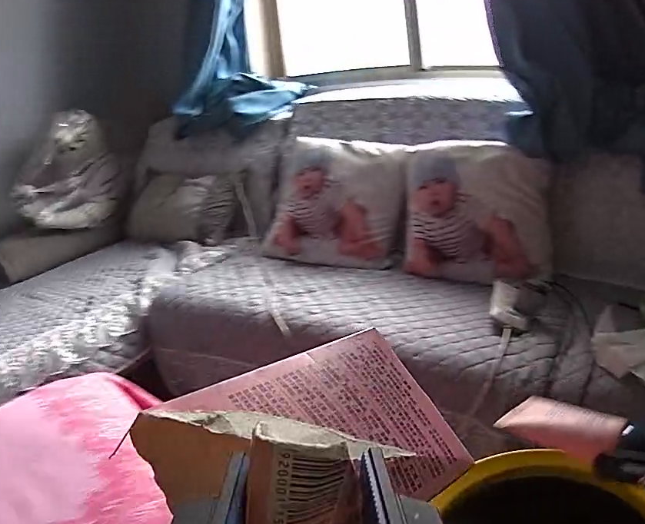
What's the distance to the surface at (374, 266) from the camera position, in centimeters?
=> 124.4 cm
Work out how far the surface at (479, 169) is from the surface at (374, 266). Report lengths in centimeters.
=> 37.5 cm
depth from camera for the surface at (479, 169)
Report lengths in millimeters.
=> 1125 mm
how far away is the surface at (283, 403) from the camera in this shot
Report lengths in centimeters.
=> 15.2 cm
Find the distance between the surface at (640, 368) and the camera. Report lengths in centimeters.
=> 63.7 cm
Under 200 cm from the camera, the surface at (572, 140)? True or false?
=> true
